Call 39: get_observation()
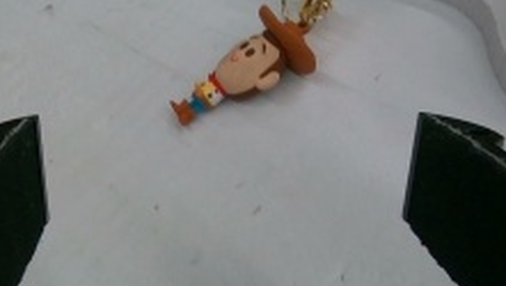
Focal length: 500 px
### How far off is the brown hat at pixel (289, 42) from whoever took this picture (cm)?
22.7 centimeters

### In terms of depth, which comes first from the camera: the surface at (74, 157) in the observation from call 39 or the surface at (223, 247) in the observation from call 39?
The surface at (223, 247) in the observation from call 39

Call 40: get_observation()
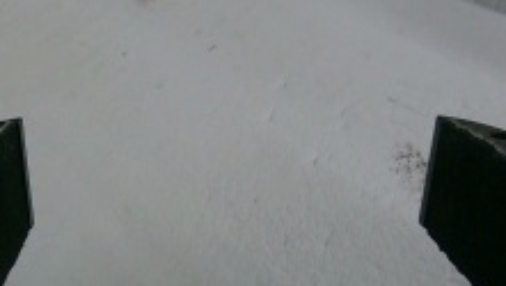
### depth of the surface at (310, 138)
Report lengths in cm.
19.8 centimeters

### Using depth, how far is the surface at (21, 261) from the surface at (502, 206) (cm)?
15.2 centimeters

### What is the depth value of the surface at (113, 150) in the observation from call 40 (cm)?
20.0 centimeters

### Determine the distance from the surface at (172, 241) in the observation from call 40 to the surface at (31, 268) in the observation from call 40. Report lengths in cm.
5.2 centimeters

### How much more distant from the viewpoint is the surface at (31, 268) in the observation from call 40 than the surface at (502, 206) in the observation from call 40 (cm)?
8.1 centimeters

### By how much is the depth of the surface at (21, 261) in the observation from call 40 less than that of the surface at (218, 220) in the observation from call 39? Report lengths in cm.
3.7 centimeters

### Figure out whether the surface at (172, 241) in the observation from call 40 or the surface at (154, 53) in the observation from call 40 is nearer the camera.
The surface at (172, 241) in the observation from call 40

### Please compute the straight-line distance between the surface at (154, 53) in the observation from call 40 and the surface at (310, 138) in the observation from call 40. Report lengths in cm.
8.9 centimeters

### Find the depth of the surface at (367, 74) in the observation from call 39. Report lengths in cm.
24.5 centimeters

